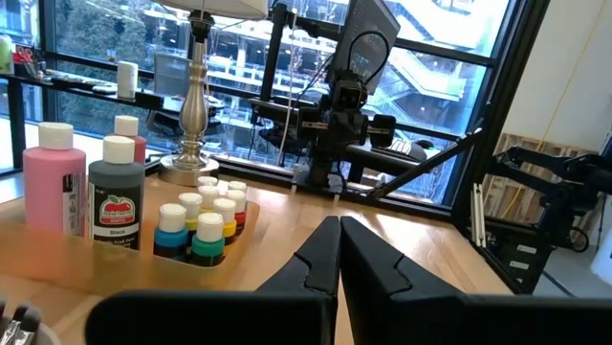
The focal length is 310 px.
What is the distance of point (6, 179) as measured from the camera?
2.293 meters

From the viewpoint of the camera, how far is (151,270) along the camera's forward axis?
30.1 centimetres

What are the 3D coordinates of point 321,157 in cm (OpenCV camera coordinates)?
(3.1, -4.4, 76.0)

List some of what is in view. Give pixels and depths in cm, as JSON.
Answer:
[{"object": "pink bottle", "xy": [54, 182], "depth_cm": 30.1}]

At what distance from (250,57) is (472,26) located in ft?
7.845

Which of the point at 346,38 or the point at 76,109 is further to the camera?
the point at 76,109

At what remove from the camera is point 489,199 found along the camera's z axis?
3455mm

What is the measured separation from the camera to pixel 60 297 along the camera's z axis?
0.312m

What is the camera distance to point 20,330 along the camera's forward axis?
0.452 ft

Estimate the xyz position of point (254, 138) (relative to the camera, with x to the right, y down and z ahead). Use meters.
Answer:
(-0.587, -0.404, 3.367)

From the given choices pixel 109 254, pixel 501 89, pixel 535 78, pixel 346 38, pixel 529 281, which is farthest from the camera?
pixel 535 78

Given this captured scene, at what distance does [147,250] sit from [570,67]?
12.688 ft

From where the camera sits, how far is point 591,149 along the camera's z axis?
311.8 cm

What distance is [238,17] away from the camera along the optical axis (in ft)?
2.055

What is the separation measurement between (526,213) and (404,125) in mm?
1678

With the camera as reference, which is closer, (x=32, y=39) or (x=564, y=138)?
(x=564, y=138)

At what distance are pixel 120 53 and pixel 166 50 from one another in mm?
534

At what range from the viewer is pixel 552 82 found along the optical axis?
298.1cm
